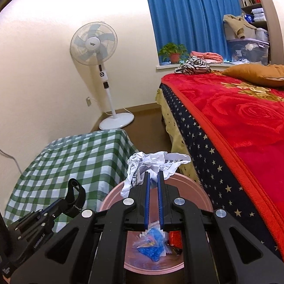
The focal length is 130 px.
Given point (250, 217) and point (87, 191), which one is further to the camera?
point (87, 191)

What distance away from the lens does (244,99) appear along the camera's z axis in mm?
289

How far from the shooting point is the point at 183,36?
1.527 meters

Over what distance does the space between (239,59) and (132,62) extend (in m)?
1.683

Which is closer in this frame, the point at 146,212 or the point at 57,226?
the point at 146,212

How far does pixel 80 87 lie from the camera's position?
3.636 ft

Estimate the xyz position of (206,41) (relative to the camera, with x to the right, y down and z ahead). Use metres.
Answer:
(0.968, -1.594, 1.492)

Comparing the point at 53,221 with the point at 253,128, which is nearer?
the point at 53,221

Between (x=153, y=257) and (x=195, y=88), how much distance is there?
1.944 feet

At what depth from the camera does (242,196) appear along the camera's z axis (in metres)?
0.122

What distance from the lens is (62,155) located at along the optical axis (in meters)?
0.509

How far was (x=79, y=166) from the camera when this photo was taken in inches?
16.04

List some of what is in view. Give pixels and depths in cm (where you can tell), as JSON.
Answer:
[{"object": "standing fan", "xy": [102, 73], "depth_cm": 114.2}, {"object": "band", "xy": [77, 192]}, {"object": "red blanket", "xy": [262, 131], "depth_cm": 16.7}, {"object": "pink bin", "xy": [199, 192], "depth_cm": 26.5}, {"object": "crumpled white paper", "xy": [151, 161], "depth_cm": 13.5}]

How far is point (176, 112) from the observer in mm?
462

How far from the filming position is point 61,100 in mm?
825

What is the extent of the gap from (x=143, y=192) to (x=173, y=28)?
7.444ft

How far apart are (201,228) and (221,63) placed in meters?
1.781

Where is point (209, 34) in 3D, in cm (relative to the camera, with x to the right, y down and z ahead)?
(102.5, -173.8, 142.3)
